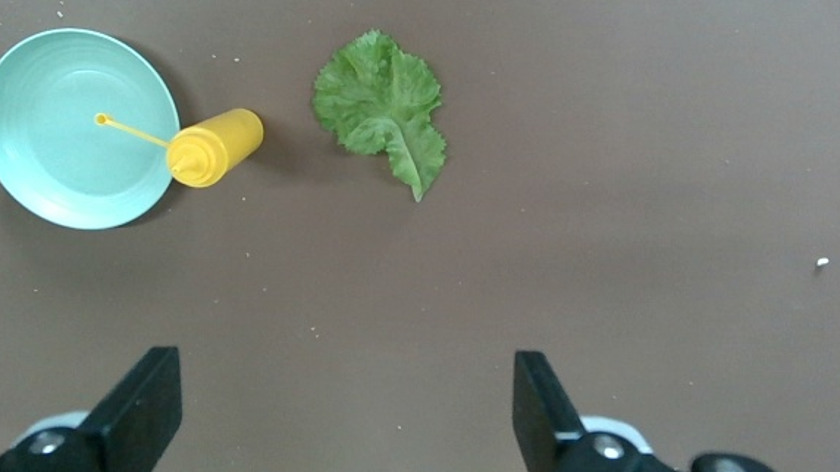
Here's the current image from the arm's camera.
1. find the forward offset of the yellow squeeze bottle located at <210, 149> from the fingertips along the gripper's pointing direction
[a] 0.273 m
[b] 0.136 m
a
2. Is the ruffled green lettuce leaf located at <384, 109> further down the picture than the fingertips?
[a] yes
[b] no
b
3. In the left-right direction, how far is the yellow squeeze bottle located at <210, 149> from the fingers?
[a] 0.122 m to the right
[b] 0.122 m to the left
b
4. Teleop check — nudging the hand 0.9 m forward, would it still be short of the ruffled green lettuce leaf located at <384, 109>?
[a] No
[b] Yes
a
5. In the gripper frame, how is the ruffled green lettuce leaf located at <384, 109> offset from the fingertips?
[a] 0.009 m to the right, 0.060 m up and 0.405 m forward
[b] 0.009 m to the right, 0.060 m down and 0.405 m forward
a
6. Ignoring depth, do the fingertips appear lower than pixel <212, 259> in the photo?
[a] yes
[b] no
a
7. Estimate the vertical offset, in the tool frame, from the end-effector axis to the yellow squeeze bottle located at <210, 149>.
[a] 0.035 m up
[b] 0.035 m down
a
